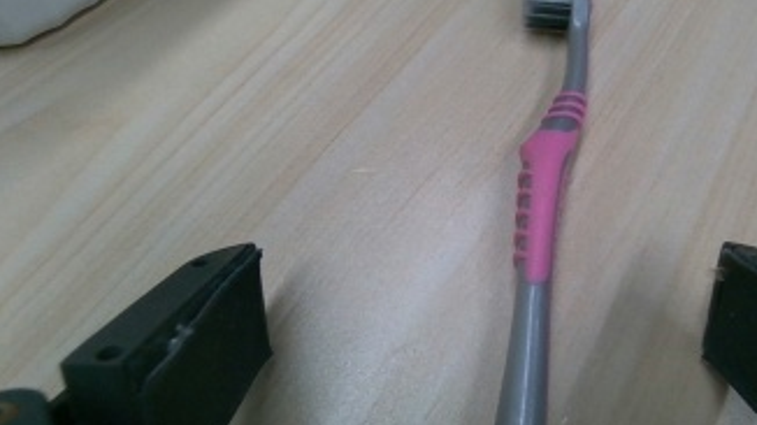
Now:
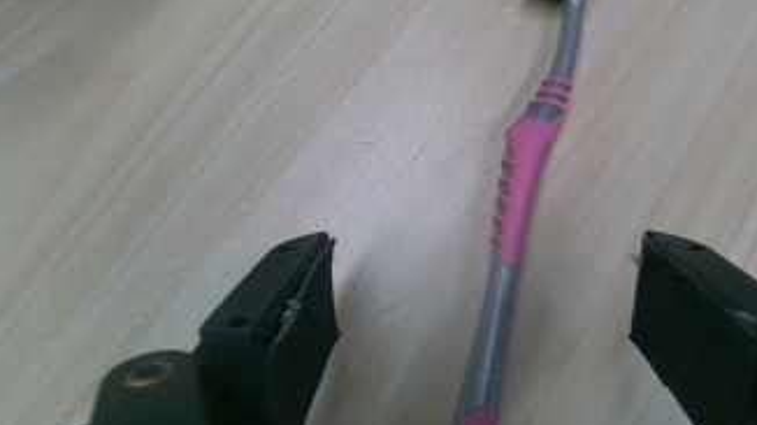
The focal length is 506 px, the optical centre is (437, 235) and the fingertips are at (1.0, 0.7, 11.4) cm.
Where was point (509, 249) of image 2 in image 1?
[537, 266]
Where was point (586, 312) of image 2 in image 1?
[638, 343]
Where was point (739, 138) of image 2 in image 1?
out of view
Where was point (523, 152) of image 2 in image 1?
[542, 162]
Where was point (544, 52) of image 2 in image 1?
[552, 80]
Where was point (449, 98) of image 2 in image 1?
[455, 127]
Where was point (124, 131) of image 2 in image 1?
[108, 175]
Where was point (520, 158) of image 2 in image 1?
[539, 169]
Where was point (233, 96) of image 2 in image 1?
[227, 136]
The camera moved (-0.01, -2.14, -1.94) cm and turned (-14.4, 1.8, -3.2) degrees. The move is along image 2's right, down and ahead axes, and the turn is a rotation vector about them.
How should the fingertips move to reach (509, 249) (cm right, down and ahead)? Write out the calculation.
Same point in image 1: (537, 266)
Lens distortion: small
Without the rotation = (537, 266) rotated by (14.4, -1.8, 3.2) degrees = (524, 143)
Disparity in y = 143 - 249 = -106 px
Pixels from centre = 143 - 235 = -92 px
Depth = (focal length * move down - pixels from centre * move ahead) / disparity = (506 * (-2.14) - (-92) * (-1.94)) / (-106) = (-1082.84 - 178.48) / (-106) = -1261.32 / (-106) = 11.9 cm
Right of the camera = (x - centre x) * depth / focal length = (509 - 437) * 11.9 / 506 = 1.7 cm
Down from the camera = (y - centre y) * depth / focal length = (249 - 235) * 11.9 / 506 = 0.3 cm
Offset = (right, down, depth) - fingertips = (1.7, 0.3, 11.9) - (1.0, 0.7, 11.4) = (0.7, -0.4, 0.5) cm
Would closing now pinch that exact spot? maybe
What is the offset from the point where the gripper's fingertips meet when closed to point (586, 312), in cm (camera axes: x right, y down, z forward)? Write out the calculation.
Same point in image 1: (638, 343)
Lens distortion: small
Without the rotation = (638, 343) rotated by (14.4, -1.8, 3.2) degrees = (613, 224)
Disparity in y = 224 - 312 = -88 px
Pixels from centre = 224 - 235 = -11 px
Depth = (focal length * move down - pixels from centre * move ahead) / disparity = (506 * (-2.14) - (-11) * (-1.94)) / (-88) = (-1082.84 - 21.34) / (-88) = -1104.18 / (-88) = 12.5 cm
Right of the camera = (x - centre x) * depth / focal length = (586 - 437) * 12.5 / 506 = 3.7 cm
Down from the camera = (y - centre y) * depth / focal length = (312 - 235) * 12.5 / 506 = 1.9 cm
Offset = (right, down, depth) - fingertips = (3.7, 1.9, 12.5) - (1.0, 0.7, 11.4) = (2.7, 1.2, 1.1) cm
Would closing now pinch that exact spot? maybe
